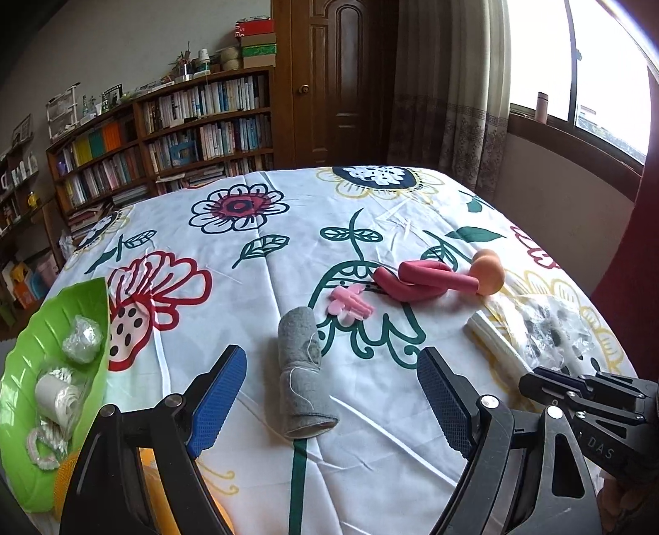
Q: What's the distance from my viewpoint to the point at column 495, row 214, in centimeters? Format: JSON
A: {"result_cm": 36.8}
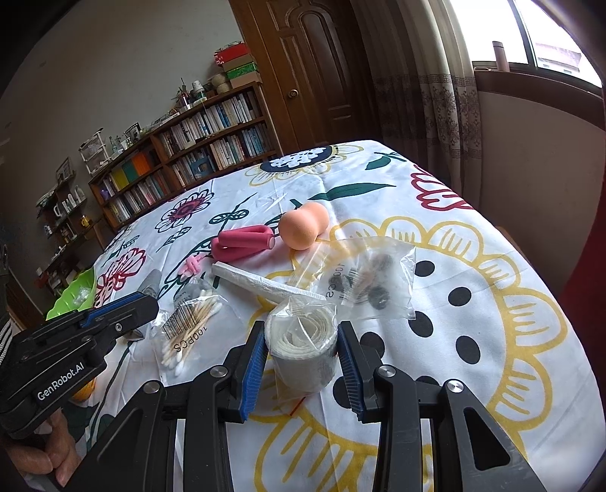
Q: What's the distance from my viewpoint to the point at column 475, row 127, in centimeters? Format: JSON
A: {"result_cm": 76.3}
